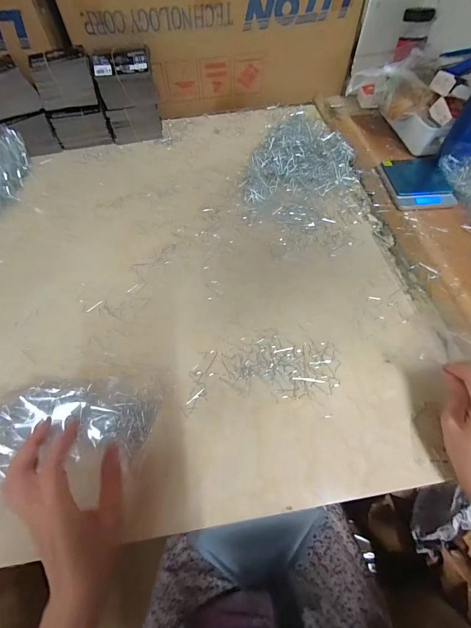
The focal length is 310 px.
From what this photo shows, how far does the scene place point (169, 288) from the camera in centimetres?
46.1

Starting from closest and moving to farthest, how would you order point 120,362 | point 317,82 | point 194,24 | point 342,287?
point 120,362 < point 342,287 < point 194,24 < point 317,82

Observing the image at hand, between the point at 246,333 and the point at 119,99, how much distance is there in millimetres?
527

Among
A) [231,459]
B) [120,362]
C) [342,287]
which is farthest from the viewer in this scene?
[342,287]

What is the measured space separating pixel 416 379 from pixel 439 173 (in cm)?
42.1

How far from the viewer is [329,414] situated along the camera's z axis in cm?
36.3

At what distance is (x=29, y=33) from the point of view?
54.9 cm

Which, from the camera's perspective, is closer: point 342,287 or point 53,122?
point 342,287

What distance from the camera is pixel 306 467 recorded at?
1.081ft

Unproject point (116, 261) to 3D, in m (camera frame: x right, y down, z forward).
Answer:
(-0.187, -0.082, 0.484)

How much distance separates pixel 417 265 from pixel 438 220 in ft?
0.392

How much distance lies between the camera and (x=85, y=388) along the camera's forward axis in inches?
14.76

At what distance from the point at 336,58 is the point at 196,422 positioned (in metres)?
0.810

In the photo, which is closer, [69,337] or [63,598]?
[63,598]

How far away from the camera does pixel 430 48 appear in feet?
2.051

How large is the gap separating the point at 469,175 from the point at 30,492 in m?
0.755

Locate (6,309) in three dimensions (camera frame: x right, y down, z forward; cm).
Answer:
(-33.1, -0.7, 44.4)

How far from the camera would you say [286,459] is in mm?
333

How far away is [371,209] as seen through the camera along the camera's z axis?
0.545 meters

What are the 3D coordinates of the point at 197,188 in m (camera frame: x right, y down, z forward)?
(-0.070, -0.233, 0.573)

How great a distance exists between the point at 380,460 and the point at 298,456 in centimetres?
9.1

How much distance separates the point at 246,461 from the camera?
0.337 metres

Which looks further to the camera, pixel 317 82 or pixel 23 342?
pixel 317 82
